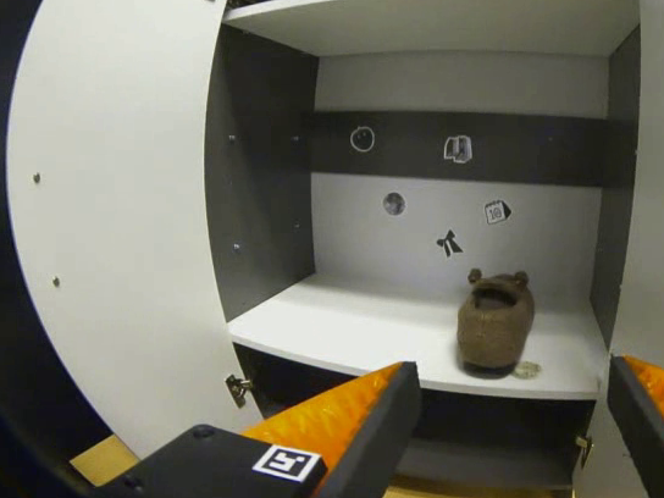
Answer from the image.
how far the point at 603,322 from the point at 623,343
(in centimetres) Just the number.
18.3
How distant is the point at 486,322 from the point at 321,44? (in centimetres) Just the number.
50.2
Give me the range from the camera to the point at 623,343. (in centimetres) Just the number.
25.6
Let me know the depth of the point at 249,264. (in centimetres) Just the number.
58.9
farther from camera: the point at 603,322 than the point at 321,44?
No.
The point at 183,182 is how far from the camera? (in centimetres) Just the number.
42.8
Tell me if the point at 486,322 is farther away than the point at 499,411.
No.
